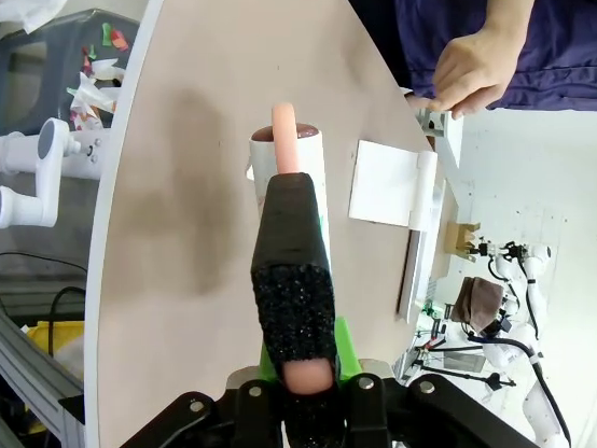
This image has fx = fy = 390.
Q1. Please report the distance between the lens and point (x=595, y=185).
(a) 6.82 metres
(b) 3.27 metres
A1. b

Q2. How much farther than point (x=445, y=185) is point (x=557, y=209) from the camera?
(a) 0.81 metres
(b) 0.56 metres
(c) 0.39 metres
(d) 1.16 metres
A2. d

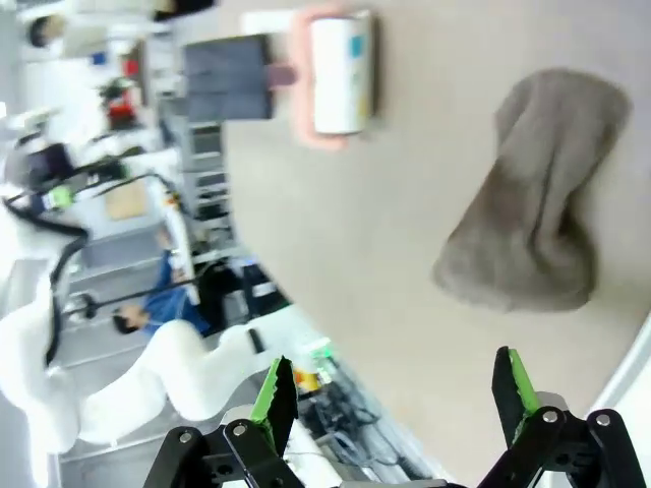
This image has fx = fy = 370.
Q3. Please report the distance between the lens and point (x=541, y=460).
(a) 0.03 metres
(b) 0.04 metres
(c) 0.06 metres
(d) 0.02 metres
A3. c

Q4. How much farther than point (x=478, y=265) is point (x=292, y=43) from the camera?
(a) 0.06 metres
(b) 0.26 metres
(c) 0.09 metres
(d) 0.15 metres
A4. a

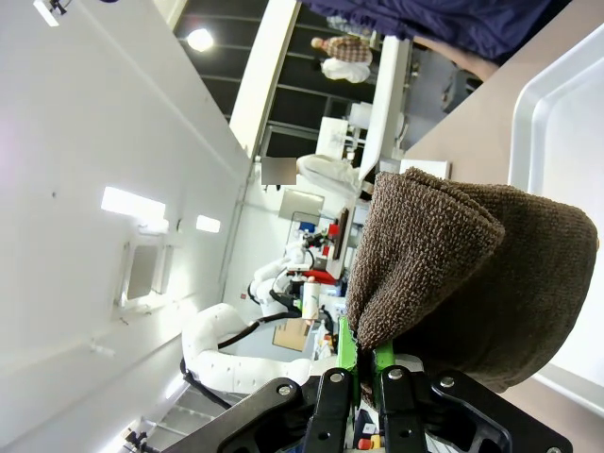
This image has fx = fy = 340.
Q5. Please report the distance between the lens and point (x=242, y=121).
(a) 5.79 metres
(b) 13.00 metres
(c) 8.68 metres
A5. a

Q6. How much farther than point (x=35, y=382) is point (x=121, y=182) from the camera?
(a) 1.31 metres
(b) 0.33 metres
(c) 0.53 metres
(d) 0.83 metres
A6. d

